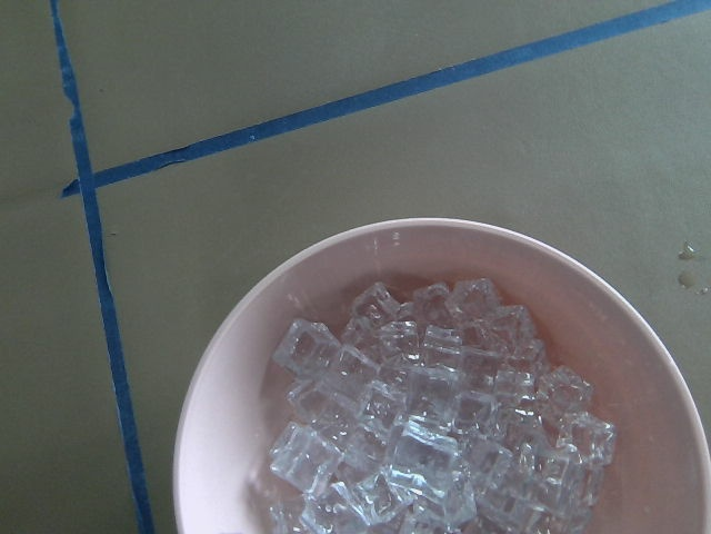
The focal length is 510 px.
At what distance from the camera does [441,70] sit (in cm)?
30.9

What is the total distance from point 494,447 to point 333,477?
0.254 ft

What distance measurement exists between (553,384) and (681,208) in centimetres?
12.8

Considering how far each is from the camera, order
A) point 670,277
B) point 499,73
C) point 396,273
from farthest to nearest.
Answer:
point 499,73 > point 670,277 > point 396,273

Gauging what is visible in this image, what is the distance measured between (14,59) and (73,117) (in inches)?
2.53

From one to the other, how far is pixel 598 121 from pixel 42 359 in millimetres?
370

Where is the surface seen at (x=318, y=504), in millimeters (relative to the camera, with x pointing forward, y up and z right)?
(244, -113, -18)

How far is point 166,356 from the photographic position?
318 mm

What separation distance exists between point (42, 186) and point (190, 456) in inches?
8.99

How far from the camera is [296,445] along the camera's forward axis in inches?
9.83

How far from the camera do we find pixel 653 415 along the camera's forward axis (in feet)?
0.673

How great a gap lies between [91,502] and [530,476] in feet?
0.858

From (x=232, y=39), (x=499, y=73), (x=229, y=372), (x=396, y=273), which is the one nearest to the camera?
(x=229, y=372)

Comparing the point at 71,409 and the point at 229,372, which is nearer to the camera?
the point at 229,372

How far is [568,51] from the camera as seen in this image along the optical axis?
0.300 m

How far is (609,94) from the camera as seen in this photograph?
0.968 feet

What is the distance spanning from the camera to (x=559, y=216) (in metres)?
0.293

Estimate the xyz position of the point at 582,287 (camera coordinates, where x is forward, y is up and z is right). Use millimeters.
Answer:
(199, -9, 87)

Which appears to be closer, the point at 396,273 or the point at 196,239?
the point at 396,273

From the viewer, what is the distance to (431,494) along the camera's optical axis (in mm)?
241

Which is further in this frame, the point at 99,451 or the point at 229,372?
the point at 99,451

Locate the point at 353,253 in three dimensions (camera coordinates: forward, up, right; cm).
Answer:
(22.0, 0.5, -0.1)

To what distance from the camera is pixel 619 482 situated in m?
0.234
